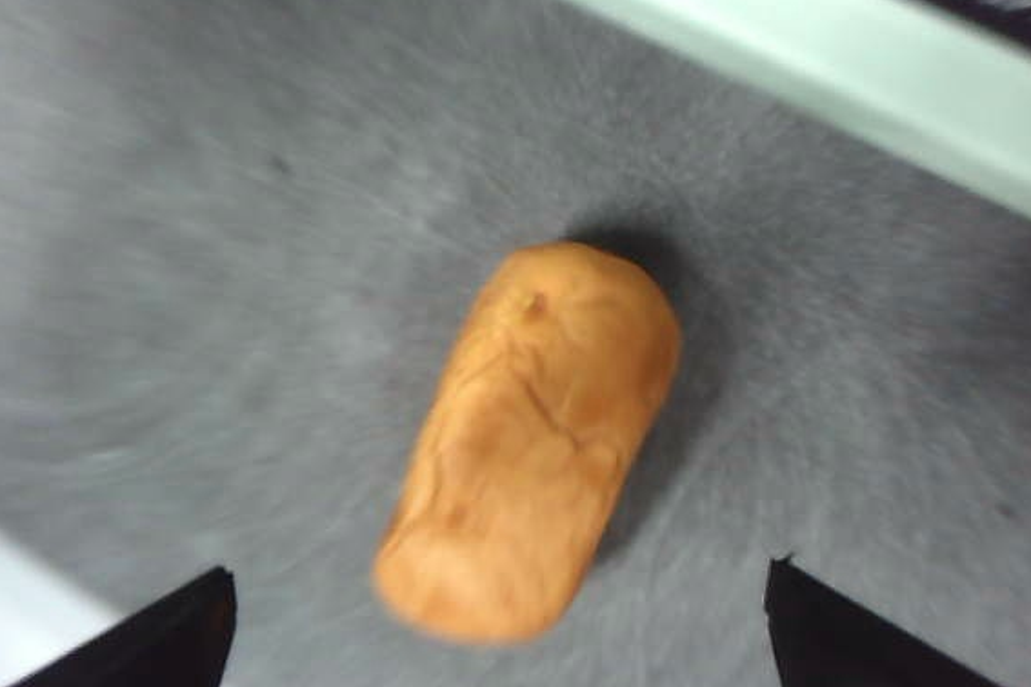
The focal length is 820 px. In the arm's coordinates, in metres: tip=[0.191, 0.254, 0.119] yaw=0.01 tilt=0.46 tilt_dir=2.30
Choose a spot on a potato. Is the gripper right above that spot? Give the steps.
Potato: at (564, 360)
Spot straight below the gripper: (571, 537)
Gap right in the picture ≈ -0.003 m
Gap up in the picture ≈ 0.035 m
Picture right, in the arm's axes = (cos(yaw), sin(yaw)) = (cos(0.01), sin(0.01)) = (1.000, 0.010)
Picture up, in the arm's axes = (-sin(yaw), cos(yaw)) = (-0.010, 1.000)
Move = gap right × picture right + gap up × picture up = -0.003 × (1.000, 0.010) + 0.035 × (-0.010, 1.000) = (-0.003, 0.035) m
Target = tip + move = (0.191, 0.254) + (-0.003, 0.035) = (0.188, 0.289) m
Length of the move = √((-0.003)² + 0.035²) = 0.035 m
Lined up (within 0.02 m)? 0.035 ≥ 0.02, so no
